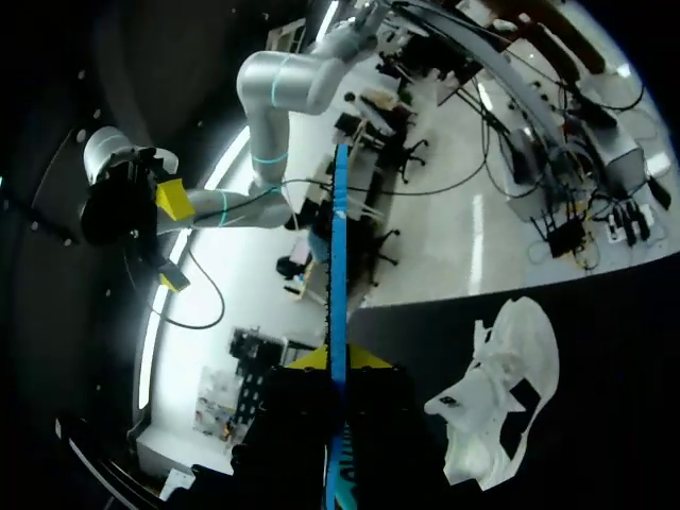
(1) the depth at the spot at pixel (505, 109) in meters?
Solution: Approximately 1.20m.
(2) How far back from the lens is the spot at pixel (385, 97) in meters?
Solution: Approximately 3.11m.
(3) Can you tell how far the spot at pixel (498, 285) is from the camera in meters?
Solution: Approximately 1.03m.
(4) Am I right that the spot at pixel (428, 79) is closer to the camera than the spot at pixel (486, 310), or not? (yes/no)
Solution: No.
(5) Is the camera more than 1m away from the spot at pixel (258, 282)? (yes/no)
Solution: Yes.
